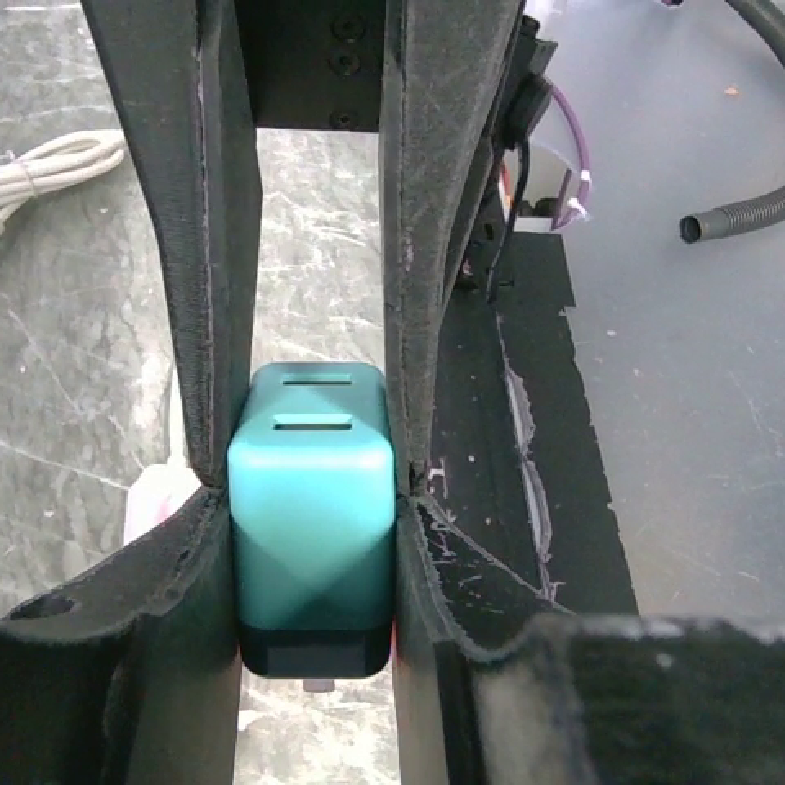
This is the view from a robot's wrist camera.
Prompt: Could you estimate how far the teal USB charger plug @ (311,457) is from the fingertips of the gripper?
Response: 4.3cm in a straight line.

